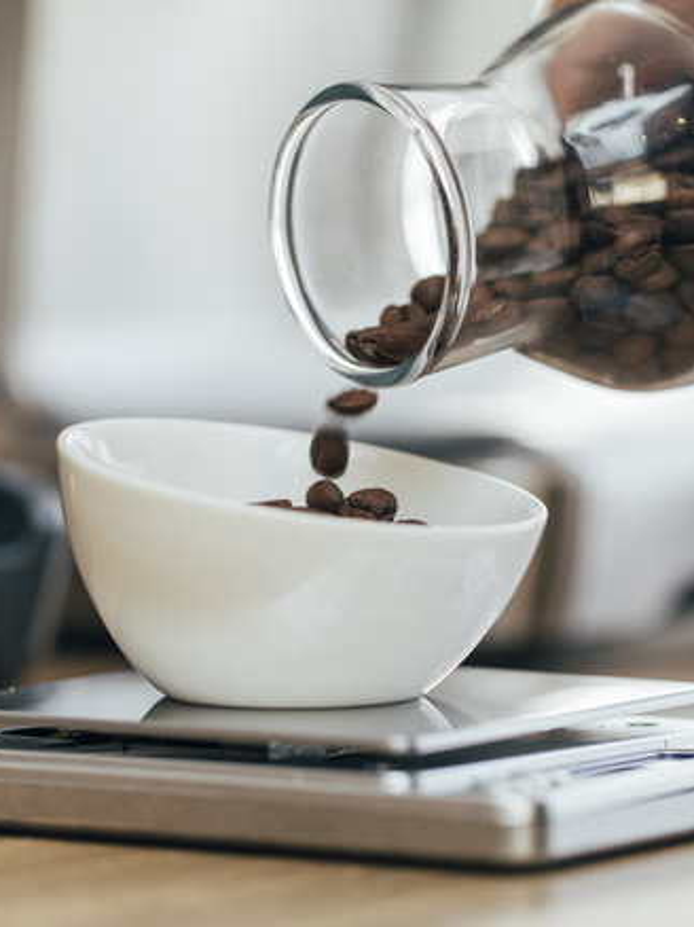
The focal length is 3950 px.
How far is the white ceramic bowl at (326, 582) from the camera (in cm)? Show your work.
Endpoints: (59, 490), (542, 539)
Real size ≈ 8.8 cm
Size in the image = √((542 - 59)² + (539 - 490)²) = 485 px
Depth = focal length · real size / size in the image = 3950 · 8.8 / 485 = 71.7 cm
